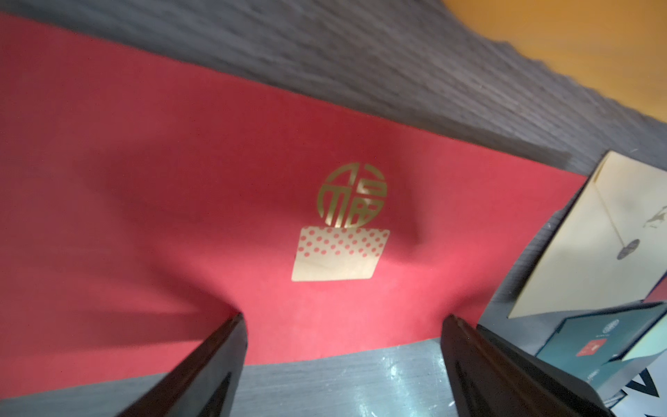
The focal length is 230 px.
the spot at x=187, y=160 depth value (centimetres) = 6
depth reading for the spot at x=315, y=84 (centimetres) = 6
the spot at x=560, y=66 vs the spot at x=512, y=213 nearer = spot at x=560, y=66
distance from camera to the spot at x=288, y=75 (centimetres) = 6
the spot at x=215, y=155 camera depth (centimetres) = 6
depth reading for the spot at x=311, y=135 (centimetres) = 7
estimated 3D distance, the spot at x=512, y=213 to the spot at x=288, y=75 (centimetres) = 11
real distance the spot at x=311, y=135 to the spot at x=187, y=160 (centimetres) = 3
